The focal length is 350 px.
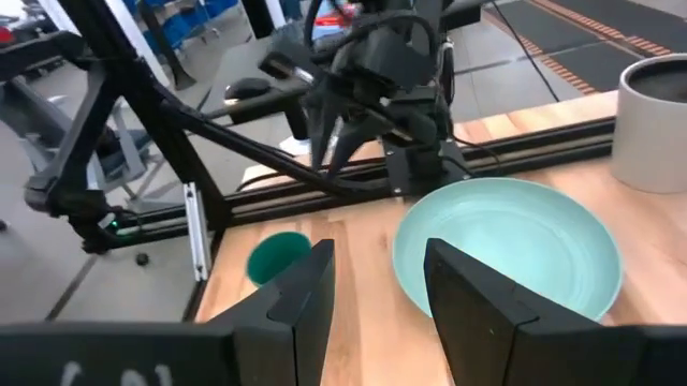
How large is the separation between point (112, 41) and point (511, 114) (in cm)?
65.5

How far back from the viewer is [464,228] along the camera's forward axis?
479mm

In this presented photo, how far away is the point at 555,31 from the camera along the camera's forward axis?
3186mm

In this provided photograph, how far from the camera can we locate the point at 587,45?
2.842 m

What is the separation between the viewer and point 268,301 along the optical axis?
0.066 m

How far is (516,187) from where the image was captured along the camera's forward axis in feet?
1.593

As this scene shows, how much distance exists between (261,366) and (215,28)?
18.163ft

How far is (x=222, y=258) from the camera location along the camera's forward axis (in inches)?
22.02

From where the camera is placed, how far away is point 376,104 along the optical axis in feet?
1.093

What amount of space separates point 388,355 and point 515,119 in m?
0.507

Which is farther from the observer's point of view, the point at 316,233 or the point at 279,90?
the point at 279,90

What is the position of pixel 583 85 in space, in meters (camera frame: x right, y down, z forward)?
(1.638, -0.777, 2.404)

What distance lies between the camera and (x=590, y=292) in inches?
14.20

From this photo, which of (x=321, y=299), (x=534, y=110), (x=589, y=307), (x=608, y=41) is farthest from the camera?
(x=608, y=41)

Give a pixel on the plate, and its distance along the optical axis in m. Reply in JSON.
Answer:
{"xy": [515, 247], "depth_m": 0.441}

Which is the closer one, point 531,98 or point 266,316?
point 266,316

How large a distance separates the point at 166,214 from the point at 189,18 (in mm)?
4497

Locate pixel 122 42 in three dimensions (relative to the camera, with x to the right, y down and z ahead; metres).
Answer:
(-0.270, -0.184, 0.411)
